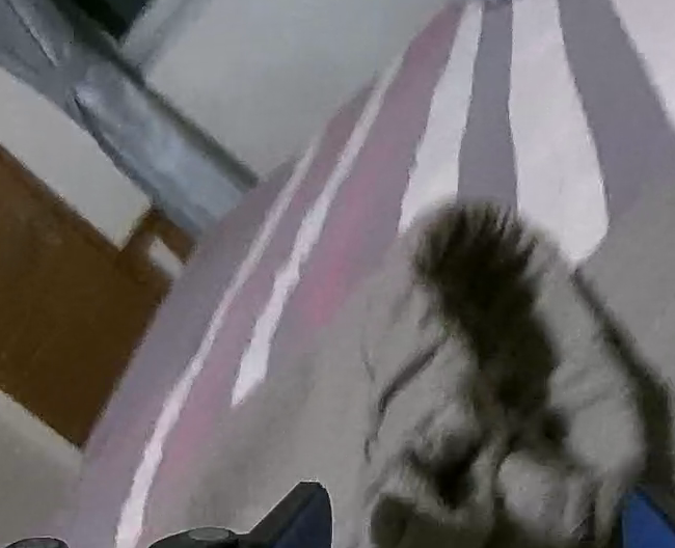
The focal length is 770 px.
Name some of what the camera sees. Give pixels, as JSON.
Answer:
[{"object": "grey pants", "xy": [480, 428]}]

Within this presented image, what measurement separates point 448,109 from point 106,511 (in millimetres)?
525

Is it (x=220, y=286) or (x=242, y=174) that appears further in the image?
(x=242, y=174)

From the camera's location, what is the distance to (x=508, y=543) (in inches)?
6.01

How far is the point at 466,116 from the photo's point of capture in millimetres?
608

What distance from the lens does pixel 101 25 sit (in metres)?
1.91

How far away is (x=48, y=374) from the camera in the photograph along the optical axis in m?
2.40

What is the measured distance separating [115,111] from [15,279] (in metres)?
0.72

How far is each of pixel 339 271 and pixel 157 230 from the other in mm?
1548

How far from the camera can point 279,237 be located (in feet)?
3.05

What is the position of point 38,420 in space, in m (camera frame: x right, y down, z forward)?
(-1.053, 0.488, 2.530)

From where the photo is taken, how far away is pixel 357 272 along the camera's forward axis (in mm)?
550

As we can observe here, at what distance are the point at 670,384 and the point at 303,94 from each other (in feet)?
5.67

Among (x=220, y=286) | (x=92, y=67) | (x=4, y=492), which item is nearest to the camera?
(x=220, y=286)

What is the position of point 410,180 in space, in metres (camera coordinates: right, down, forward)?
(0.057, -0.074, 0.609)

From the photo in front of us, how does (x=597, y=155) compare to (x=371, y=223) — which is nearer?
(x=597, y=155)

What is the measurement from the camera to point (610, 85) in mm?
412

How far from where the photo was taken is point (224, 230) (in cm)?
141.3
